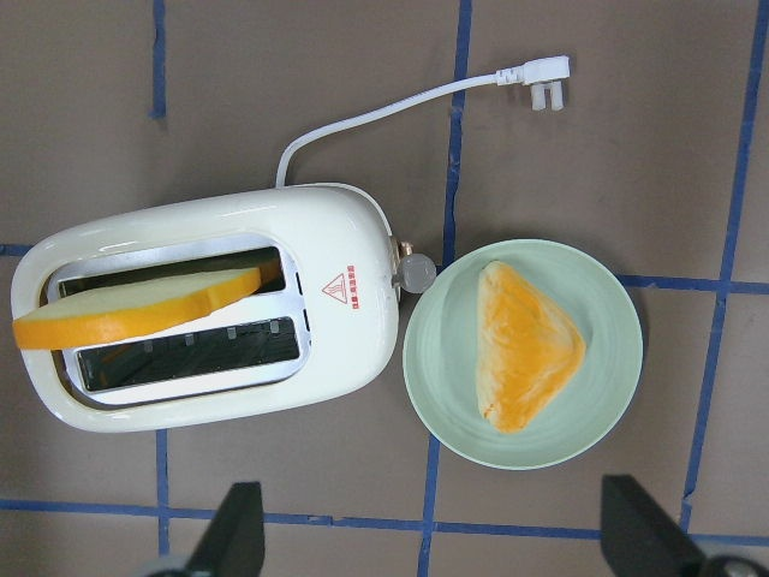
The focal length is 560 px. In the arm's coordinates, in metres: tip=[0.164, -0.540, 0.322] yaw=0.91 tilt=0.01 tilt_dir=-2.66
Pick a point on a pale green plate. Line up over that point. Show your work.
Pale green plate: at (601, 414)
Where the gripper would land: (404, 315)
Gap right in the image ≈ 0.168 m
Gap up in the image ≈ -0.091 m
Image right, in the arm's axes = (cos(yaw), sin(yaw)) = (cos(0.91), sin(0.91)) = (0.614, 0.790)
Image up, in the arm's axes = (-sin(yaw), cos(yaw)) = (-0.790, 0.614)
Move = gap right * image right + gap up * image up = 0.168 * (0.614, 0.790) + (-0.091) * (-0.790, 0.614) = (0.175, 0.077) m
Target = tip + move = (0.164, -0.540) + (0.175, 0.077) = (0.339, -0.463) m
Distance to move = sqrt(0.175^2 + 0.077^2) = 0.191 m
Lined up before moving (within 0.02 m)? 0.191 >= 0.02, so no
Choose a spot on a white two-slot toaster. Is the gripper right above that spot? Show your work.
White two-slot toaster: at (203, 228)
Where the gripper would land: (404, 315)
Gap right in the image ≈ -0.114 m
Gap up in the image ≈ 0.077 m
Image right, in the arm's axes = (cos(yaw), sin(yaw)) = (cos(0.91), sin(0.91)) = (0.614, 0.790)
Image up, in the arm's axes = (-sin(yaw), cos(yaw)) = (-0.790, 0.614)
Move = gap right * image right + gap up * image up = -0.114 * (0.614, 0.790) + 0.077 * (-0.790, 0.614) = (-0.131, -0.043) m
Target = tip + move = (0.164, -0.540) + (-0.131, -0.043) = (0.033, -0.583) m
Distance to move = sqrt((-0.131)^2 + (-0.043)^2) = 0.138 m
Lined up (within 0.02 m)? 0.138 >= 0.02, so no
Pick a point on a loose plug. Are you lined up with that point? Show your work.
Loose plug: at (542, 85)
Where the gripper would land: (404, 315)
Gap right in the image ≈ 0.111 m
Gap up in the image ≈ 0.181 m
Image right, in the arm's axes = (cos(yaw), sin(yaw)) = (cos(0.91), sin(0.91)) = (0.614, 0.790)
Image up, in the arm's axes = (-sin(yaw), cos(yaw)) = (-0.790, 0.614)
Move = gap right * image right + gap up * image up = 0.111 * (0.614, 0.790) + 0.181 * (-0.790, 0.614) = (-0.075, 0.199) m
Target = tip + move = (0.164, -0.540) + (-0.075, 0.199) = (0.089, -0.341) m
Distance to move = sqrt((-0.075)^2 + 0.199^2) = 0.213 m
Lined up (within 0.02 m)? 0.213 >= 0.02, so no
